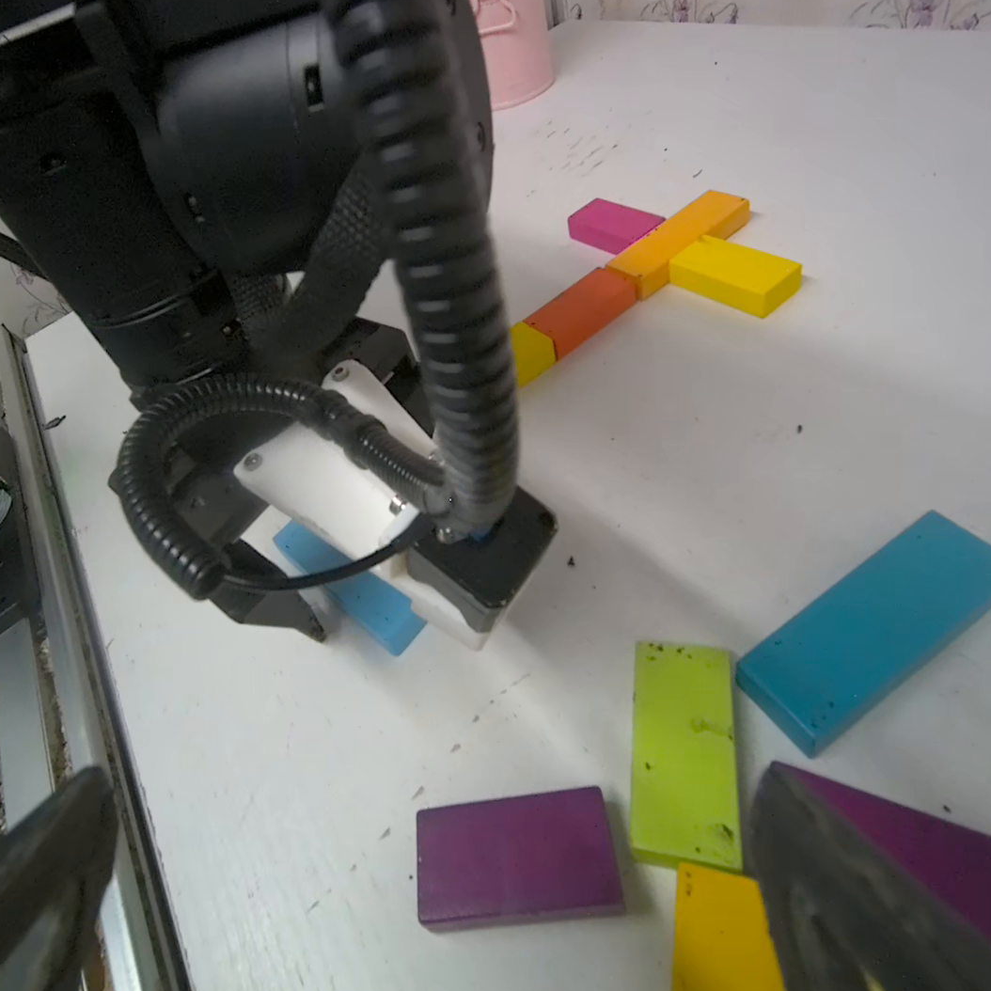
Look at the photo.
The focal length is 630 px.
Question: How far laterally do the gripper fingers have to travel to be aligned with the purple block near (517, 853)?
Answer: right by 2.8 cm

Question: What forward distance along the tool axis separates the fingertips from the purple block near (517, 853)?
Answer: ~5.5 cm

